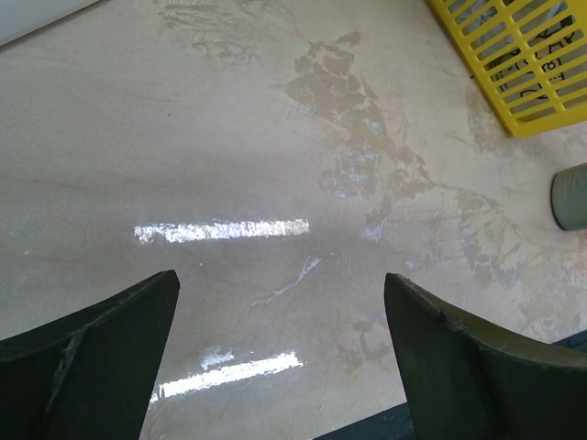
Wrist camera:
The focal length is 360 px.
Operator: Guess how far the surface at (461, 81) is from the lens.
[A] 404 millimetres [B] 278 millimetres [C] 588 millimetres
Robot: [A]
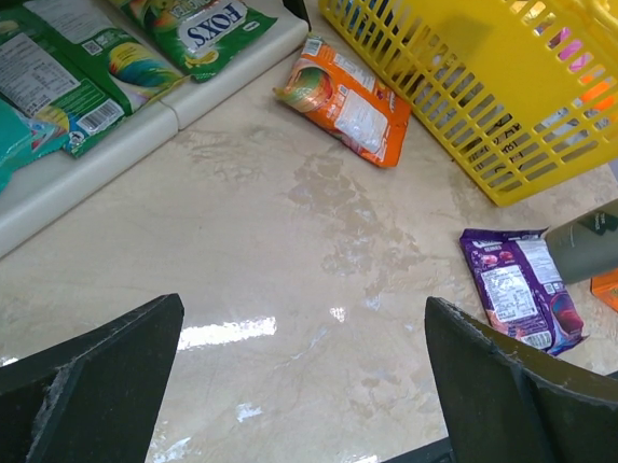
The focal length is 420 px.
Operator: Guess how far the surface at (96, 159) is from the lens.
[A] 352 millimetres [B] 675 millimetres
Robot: [A]
